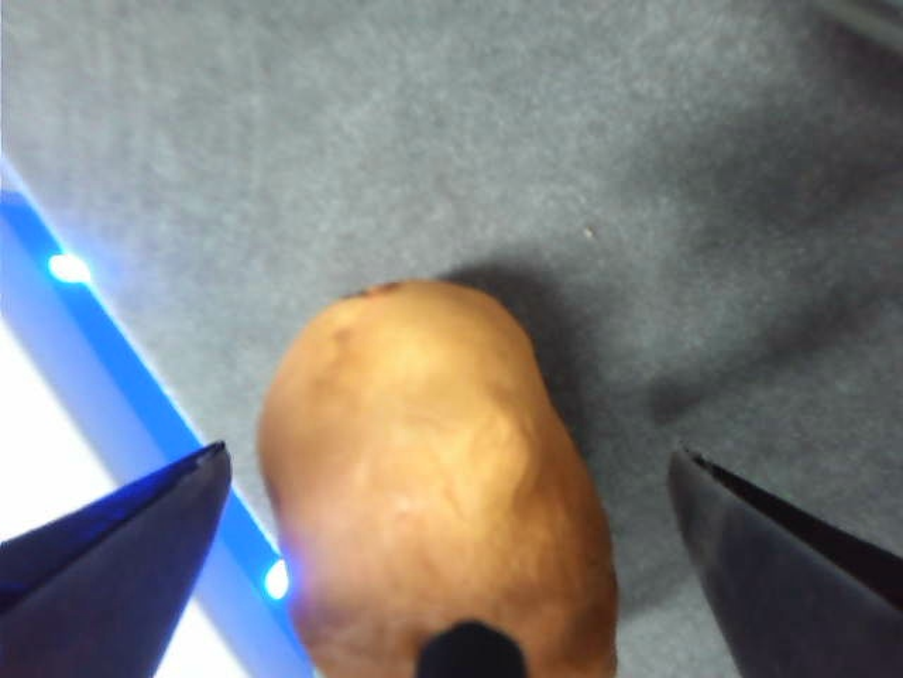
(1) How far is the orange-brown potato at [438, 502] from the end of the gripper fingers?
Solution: 0.045 m
